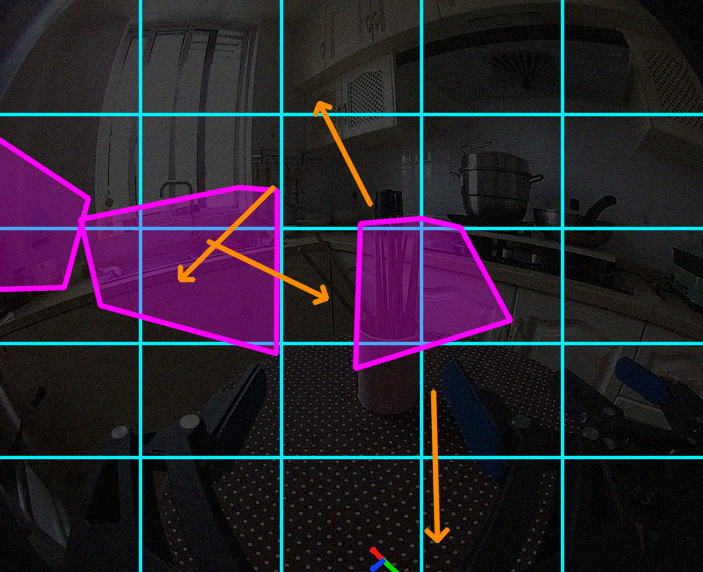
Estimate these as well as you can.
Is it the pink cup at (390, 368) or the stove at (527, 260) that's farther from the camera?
It would be the stove.
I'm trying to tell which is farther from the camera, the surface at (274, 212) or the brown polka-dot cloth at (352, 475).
The surface at (274, 212) is more distant.
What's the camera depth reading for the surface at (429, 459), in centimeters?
24.9 centimetres, roughly.
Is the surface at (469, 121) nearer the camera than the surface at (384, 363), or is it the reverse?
The surface at (384, 363) is nearer.
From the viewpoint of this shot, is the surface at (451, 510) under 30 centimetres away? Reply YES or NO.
YES
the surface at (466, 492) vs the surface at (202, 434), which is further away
It would be the surface at (466, 492).
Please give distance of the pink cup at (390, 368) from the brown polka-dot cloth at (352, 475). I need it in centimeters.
About 13.0 centimetres.
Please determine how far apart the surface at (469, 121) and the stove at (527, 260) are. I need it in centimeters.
84.9 centimetres or so.
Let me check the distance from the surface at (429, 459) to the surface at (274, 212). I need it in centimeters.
I'd say 161.6 centimetres.
